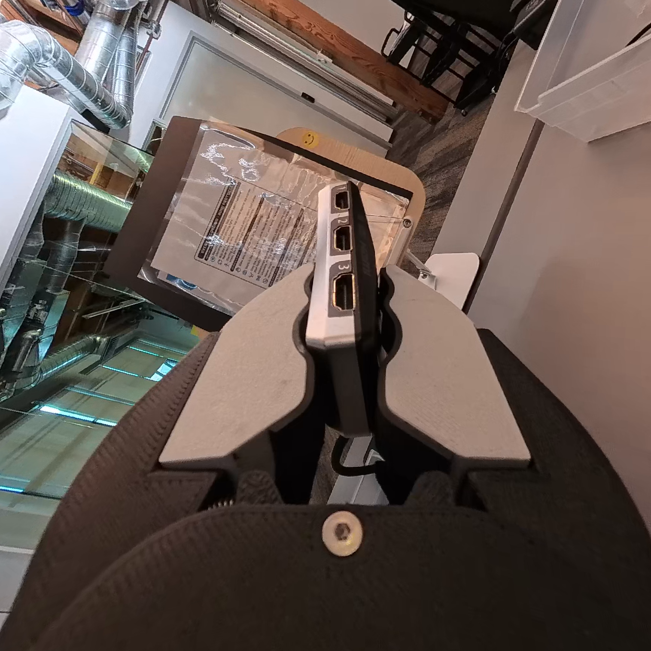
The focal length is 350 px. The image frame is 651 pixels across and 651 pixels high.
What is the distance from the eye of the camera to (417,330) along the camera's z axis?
9.3 cm

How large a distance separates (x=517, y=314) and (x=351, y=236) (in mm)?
362

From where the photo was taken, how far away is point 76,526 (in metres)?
0.06

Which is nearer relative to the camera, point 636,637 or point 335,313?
point 636,637

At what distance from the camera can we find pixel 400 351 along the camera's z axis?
0.285ft

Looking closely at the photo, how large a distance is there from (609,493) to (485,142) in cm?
69.2

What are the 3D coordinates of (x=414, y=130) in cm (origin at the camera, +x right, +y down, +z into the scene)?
(94.3, -204.8, 336.1)

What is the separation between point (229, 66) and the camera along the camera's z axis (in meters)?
3.59

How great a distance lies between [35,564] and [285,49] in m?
5.17

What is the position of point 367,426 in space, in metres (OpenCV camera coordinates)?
(0.012, 0.027, 0.097)

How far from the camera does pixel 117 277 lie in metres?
0.57

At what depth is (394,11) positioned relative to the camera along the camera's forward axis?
406.9 cm

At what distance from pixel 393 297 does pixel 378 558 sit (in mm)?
69

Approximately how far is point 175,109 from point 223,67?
27.37 inches

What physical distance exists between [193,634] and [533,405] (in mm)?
68

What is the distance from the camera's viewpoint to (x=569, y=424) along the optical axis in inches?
2.65

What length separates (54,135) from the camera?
7.479 ft

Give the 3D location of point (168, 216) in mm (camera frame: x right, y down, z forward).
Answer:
(-213, -153, 485)

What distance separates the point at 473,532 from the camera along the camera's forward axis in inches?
2.03
